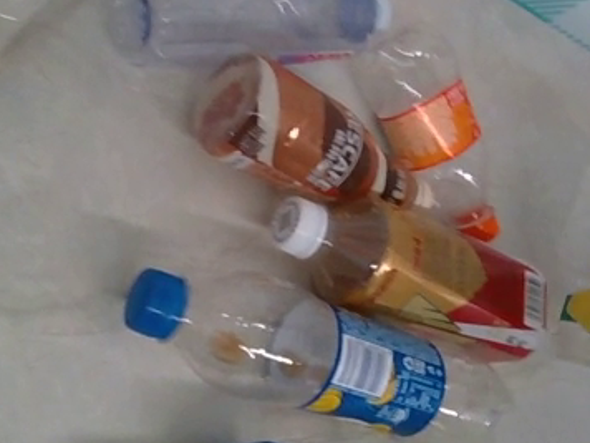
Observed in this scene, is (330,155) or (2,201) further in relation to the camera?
(330,155)

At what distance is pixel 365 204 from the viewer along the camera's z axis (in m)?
0.367

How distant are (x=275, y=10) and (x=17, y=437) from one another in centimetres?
25.2

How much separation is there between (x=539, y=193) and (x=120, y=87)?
0.369 meters

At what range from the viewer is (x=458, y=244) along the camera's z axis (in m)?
0.381

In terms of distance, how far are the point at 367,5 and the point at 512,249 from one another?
0.230 m

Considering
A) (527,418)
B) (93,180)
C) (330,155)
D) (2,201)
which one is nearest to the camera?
(2,201)

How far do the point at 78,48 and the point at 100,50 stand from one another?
1.2 cm

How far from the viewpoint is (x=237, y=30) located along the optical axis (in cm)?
34.4

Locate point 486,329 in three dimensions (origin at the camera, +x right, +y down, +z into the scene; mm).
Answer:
(111, 63, 387)

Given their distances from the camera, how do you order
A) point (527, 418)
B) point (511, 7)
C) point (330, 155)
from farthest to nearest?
point (511, 7) > point (527, 418) > point (330, 155)

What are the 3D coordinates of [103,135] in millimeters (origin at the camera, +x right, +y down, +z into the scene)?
(-99, -45, 332)

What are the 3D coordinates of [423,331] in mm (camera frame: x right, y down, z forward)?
(73, 62, 376)

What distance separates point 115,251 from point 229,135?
0.082 m

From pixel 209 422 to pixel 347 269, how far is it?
10.8 cm

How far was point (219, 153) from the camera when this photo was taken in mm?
334

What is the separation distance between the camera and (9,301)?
285 millimetres

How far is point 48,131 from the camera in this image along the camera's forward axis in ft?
1.031

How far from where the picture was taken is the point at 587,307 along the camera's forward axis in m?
0.417

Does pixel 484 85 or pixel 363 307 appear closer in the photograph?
pixel 363 307

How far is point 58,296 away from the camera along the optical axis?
0.300m

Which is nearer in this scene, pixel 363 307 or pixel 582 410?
pixel 363 307

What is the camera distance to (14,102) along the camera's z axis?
12.09 inches
